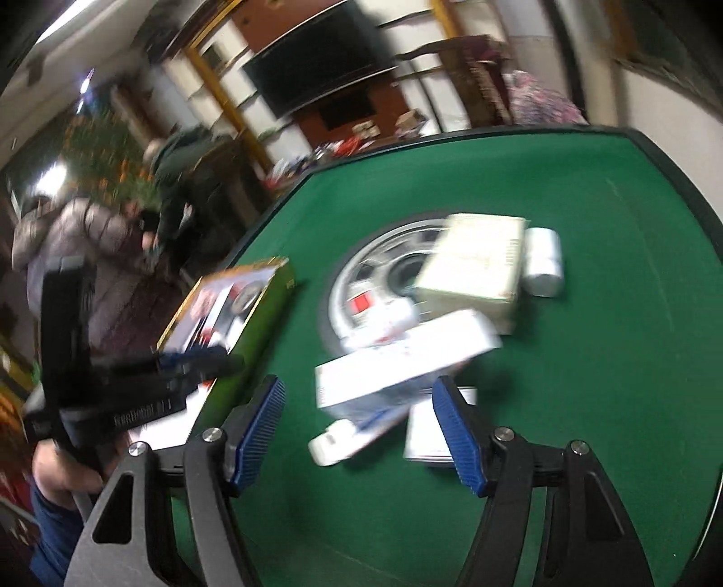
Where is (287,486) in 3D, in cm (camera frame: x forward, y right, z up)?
(18.6, -5.7, -14.4)

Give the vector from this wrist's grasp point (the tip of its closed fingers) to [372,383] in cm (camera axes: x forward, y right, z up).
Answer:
(3.1, 0.8, -0.8)

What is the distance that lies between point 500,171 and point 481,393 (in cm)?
32.7

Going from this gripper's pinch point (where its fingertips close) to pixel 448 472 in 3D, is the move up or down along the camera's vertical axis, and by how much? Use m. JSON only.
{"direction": "down", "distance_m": 0.070}

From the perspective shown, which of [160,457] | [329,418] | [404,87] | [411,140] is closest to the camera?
[160,457]

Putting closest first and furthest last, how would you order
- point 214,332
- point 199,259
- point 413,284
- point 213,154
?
point 413,284
point 214,332
point 213,154
point 199,259

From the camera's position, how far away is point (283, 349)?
292 millimetres

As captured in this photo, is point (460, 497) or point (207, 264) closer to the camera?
point (460, 497)

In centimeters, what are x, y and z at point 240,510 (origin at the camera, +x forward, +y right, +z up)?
(18.3, -10.5, -18.1)

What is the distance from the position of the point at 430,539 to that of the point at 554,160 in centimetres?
47.8

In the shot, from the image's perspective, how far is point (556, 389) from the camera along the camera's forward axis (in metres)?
0.15

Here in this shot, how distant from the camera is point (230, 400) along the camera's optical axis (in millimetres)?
258

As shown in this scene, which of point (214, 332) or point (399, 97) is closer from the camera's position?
point (214, 332)

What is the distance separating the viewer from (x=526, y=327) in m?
0.19

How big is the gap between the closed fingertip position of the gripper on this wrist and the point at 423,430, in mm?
52

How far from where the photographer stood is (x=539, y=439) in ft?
0.44

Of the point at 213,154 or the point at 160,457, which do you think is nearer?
the point at 160,457

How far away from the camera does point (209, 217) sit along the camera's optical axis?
3.515 ft

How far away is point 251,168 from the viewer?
46.36 inches

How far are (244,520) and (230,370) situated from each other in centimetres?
14.1

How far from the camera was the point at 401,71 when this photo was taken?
4.807 feet

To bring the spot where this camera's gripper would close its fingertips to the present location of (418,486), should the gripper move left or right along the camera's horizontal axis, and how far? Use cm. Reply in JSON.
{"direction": "right", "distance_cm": 3.8}

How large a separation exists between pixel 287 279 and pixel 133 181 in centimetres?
312.6

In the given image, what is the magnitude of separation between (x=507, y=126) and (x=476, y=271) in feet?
1.51

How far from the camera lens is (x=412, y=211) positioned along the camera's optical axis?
35.6 centimetres

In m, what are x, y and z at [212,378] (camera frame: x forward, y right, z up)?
(0.167, -0.099, -0.048)

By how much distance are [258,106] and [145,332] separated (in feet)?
7.68
